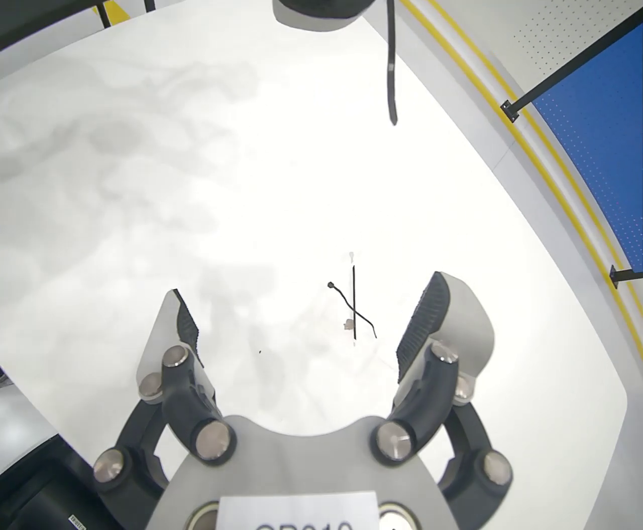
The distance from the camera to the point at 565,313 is 39.1 cm.
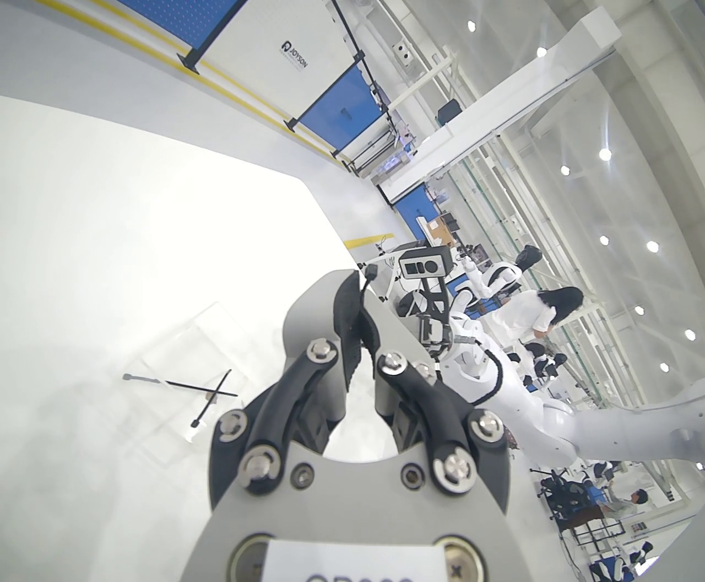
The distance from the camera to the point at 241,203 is 45.4 cm.
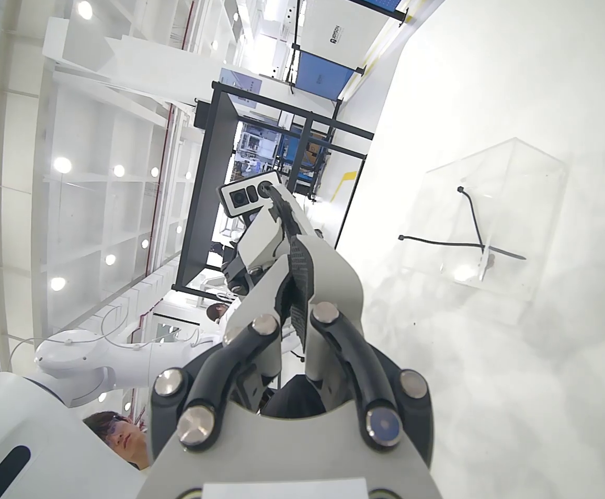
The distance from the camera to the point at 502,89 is 22.8 cm.
